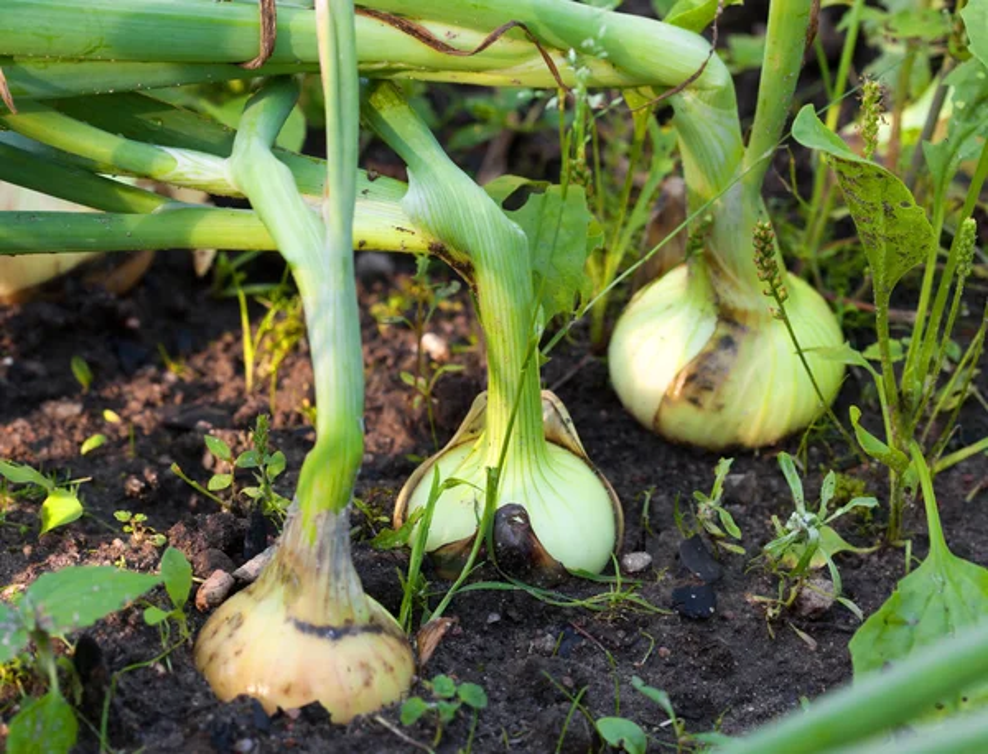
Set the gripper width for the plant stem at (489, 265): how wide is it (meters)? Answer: 0.02 metres wide.
